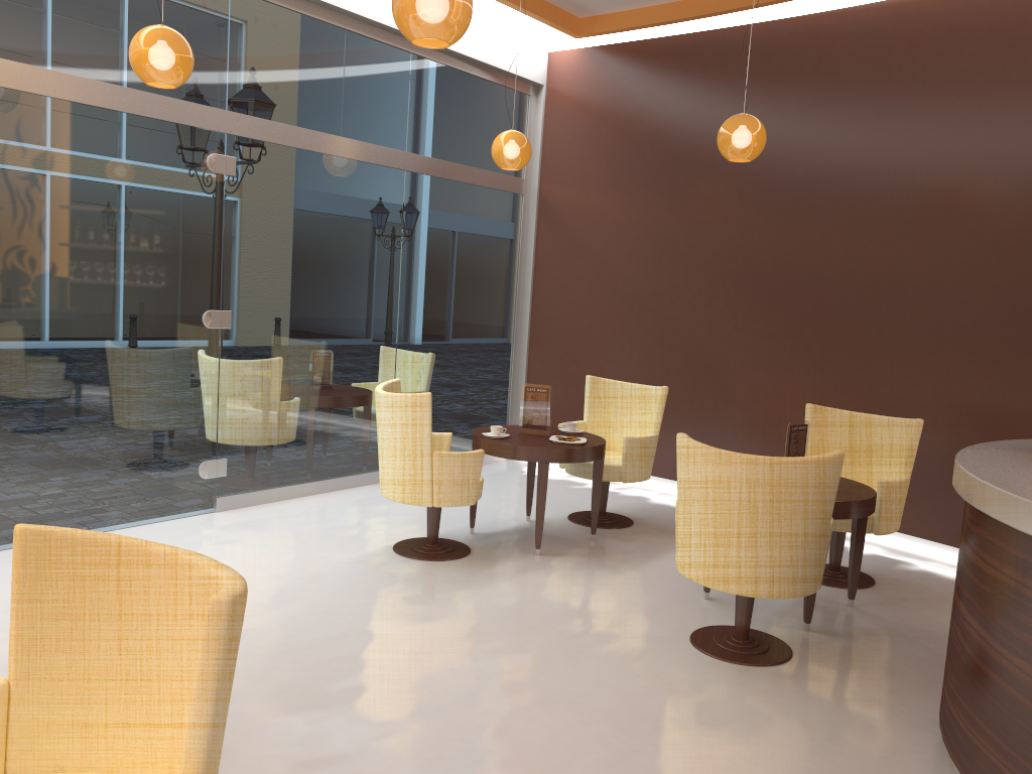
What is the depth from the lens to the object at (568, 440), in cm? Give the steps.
Edges: (549, 437), (586, 441)
True span across the line of sight ≈ 23.9 cm
Apparent span = √((586 - 549)² + (441 - 437)²) = 37 px
Focal length ≈ 890 px
Distance = focal length · true span / apparent span = 890 · 23.9 / 37 = 574.9 cm
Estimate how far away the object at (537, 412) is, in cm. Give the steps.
Edges: (536, 384), (536, 434)
True span across the line of sight ≈ 33.1 cm
Apparent span = 434 - 384 = 50 px
Distance = focal length · true span / apparent span = 890 · 33.1 / 50 = 589.2 cm
